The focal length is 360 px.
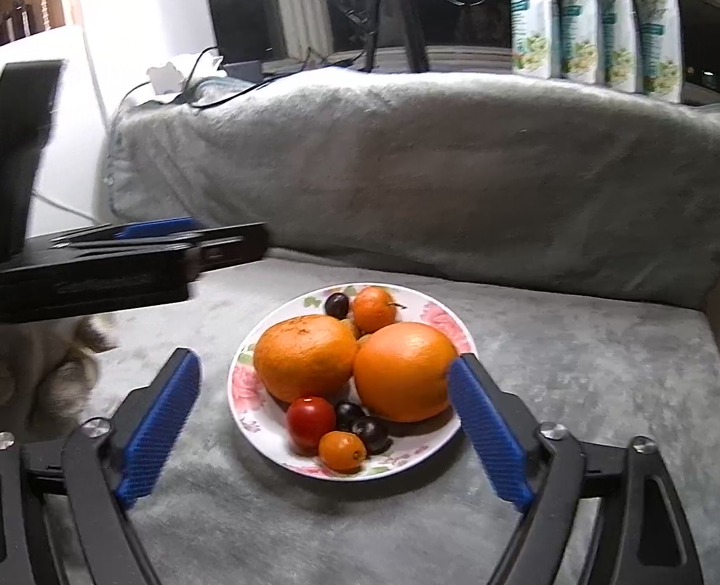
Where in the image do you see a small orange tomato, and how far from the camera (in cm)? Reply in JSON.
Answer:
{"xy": [341, 451], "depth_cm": 18.8}

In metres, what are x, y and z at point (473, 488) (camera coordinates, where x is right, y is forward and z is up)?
(0.074, 0.196, -0.124)

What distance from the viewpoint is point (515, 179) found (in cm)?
28.3

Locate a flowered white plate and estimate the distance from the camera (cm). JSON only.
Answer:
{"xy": [428, 451], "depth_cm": 19.4}

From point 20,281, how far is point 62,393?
3.04 inches

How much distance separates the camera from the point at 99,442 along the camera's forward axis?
6.3 cm

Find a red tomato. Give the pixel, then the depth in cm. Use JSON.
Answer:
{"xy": [311, 414], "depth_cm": 20.7}

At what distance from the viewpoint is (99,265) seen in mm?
94

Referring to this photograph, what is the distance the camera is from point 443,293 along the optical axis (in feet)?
1.14

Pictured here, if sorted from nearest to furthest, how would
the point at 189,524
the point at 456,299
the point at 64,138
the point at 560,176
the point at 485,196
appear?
the point at 189,524 < the point at 560,176 < the point at 485,196 < the point at 456,299 < the point at 64,138

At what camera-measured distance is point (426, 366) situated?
0.20 meters

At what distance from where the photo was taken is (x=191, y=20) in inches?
20.31

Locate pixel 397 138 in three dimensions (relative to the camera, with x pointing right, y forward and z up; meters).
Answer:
(0.035, 0.295, 0.133)

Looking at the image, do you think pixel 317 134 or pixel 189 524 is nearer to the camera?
pixel 189 524

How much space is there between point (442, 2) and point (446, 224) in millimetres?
1364

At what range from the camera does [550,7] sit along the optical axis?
0.930 feet

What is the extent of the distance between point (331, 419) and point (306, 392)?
0.083 ft

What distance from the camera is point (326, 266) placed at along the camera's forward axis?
15.94 inches

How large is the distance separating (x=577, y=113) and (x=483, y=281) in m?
0.19

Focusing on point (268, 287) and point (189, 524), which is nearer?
point (189, 524)
